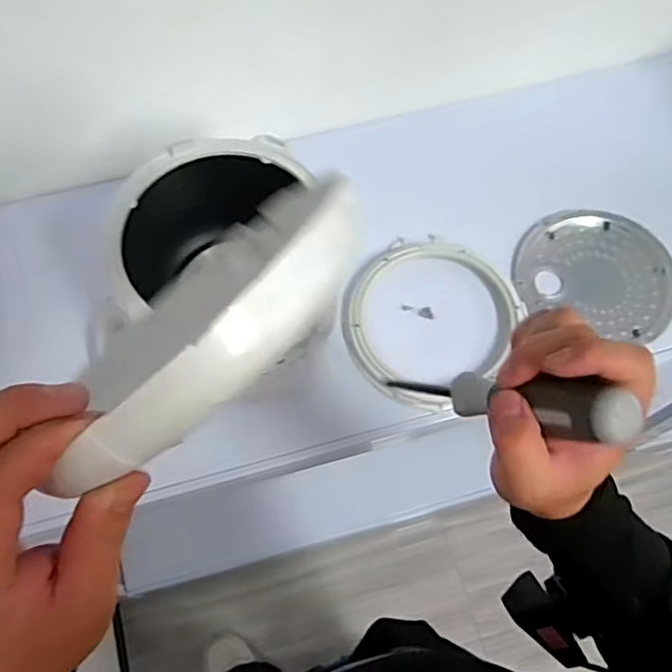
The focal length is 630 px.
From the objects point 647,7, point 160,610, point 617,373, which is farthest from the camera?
point 160,610

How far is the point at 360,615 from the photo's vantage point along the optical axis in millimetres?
1557

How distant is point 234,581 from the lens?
153.7cm

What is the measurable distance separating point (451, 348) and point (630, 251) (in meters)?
0.249

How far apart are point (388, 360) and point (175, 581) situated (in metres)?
0.906

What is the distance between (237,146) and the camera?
0.596 metres

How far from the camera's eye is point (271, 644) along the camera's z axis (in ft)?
4.975

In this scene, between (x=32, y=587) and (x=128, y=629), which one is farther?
(x=128, y=629)

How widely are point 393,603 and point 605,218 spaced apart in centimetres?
113.7

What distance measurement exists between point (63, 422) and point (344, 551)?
4.804 feet

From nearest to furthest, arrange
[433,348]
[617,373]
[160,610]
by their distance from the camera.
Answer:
1. [617,373]
2. [433,348]
3. [160,610]

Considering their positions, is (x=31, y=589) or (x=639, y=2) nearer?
(x=31, y=589)

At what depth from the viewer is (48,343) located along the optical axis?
78.3cm

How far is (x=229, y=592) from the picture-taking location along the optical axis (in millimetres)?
1519

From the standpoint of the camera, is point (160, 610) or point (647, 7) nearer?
point (647, 7)

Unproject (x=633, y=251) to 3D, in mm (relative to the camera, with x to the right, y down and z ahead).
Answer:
(353, -96, 777)

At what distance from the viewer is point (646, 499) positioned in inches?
78.75

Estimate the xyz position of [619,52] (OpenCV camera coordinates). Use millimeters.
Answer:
(413, -407, 978)

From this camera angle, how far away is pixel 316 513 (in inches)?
53.13

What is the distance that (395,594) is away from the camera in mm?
1563

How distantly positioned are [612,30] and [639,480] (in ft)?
4.850

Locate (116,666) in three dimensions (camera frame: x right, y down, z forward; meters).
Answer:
(-0.509, 0.768, 1.384)

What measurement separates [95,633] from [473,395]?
23.9cm
